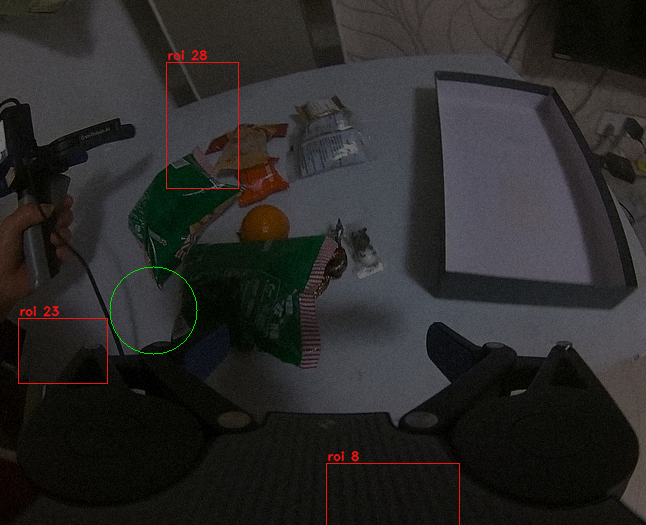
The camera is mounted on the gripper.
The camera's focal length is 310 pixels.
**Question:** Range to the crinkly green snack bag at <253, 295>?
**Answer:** 20cm

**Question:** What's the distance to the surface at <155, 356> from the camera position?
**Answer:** 8cm

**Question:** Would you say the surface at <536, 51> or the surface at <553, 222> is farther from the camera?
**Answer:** the surface at <536, 51>

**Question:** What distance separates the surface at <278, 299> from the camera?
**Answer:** 21cm

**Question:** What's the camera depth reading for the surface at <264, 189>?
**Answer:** 32cm

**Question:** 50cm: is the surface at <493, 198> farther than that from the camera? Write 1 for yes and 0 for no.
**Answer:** 0

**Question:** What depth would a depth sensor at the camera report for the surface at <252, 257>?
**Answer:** 22cm

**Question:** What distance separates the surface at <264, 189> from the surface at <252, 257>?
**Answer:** 12cm

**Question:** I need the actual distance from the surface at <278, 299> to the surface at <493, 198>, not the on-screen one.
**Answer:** 22cm

